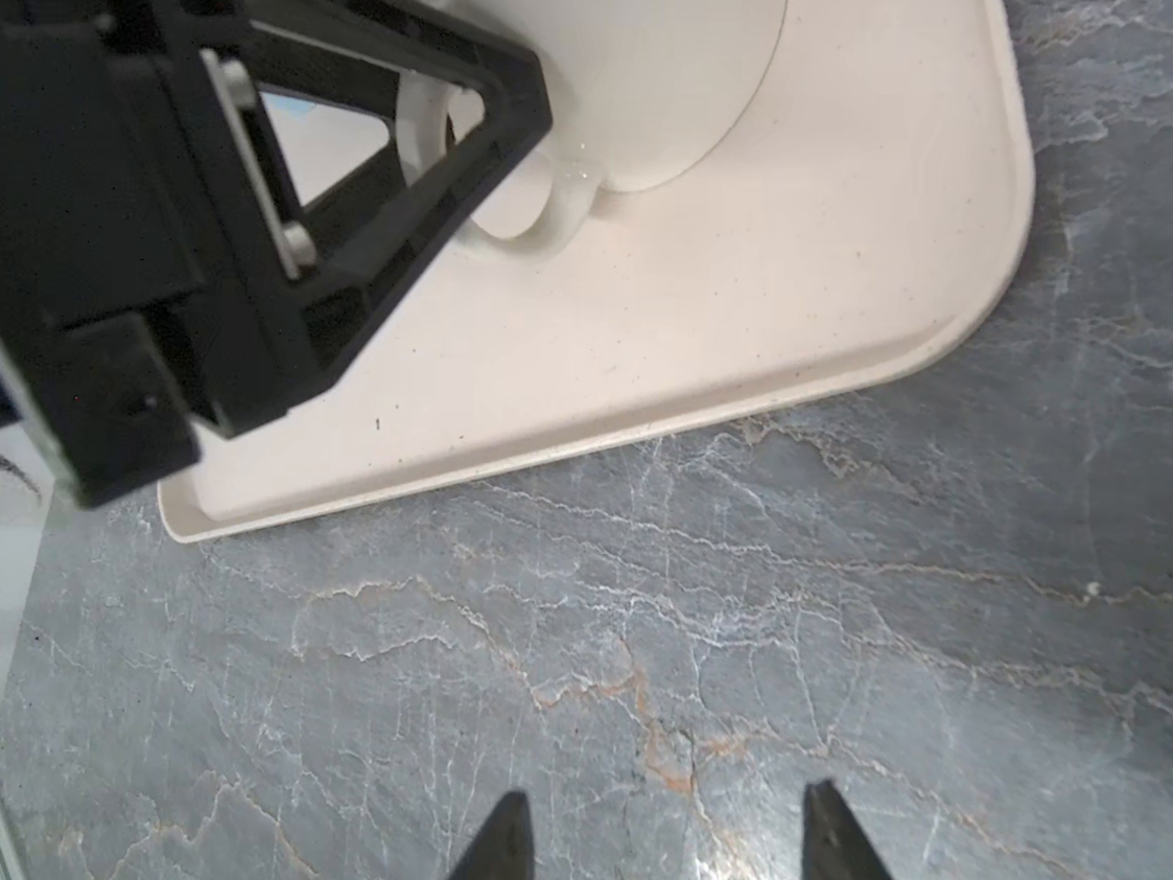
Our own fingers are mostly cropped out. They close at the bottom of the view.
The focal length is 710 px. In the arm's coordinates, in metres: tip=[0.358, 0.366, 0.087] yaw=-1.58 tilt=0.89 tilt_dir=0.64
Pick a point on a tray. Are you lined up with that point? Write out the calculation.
Tray: pixel (763, 285)
Spot straight below the gripper: (861, 736)
Offset right in the image ≈ -0.017 m
Offset up in the image ≈ 0.098 m
Image right, in the arm's axes = (cos(yaw), sin(yaw)) = (cos(-1.58), sin(-1.58)) = (-0.009, -1.000)
Image up, in the arm's axes = (-sin(yaw), cos(yaw)) = (1.000, -0.009)
Move = offset right × image right + offset up × image up = -0.017 × (-0.009, -1.000) + 0.098 × (1.000, -0.009) = (0.098, 0.016) m
Goal = tip + move = (0.358, 0.366) + (0.098, 0.016) = (0.456, 0.382) m
Distance to move = √(0.098² + 0.016²) = 0.099 m
Lined up (within 0.02 m)? 0.099 ≥ 0.02, so no
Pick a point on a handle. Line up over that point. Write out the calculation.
Handle: pixel (422, 94)
Spot straight below the gripper: (861, 736)
Offset right in the image ≈ -0.053 m
Offset up in the image ≈ 0.122 m
Image right, in the arm's axes = (cos(yaw), sin(yaw)) = (cos(-1.58), sin(-1.58)) = (-0.009, -1.000)
Image up, in the arm's axes = (-sin(yaw), cos(yaw)) = (1.000, -0.009)
Move = offset right × image right + offset up × image up = -0.053 × (-0.009, -1.000) + 0.122 × (1.000, -0.009) = (0.122, 0.052) m
Goal = tip + move = (0.358, 0.366) + (0.122, 0.052) = (0.480, 0.418) m
Distance to move = √(0.122² + 0.052²) = 0.133 m
Lined up to begin with (within 0.02 m)? 0.133 ≥ 0.02, so no
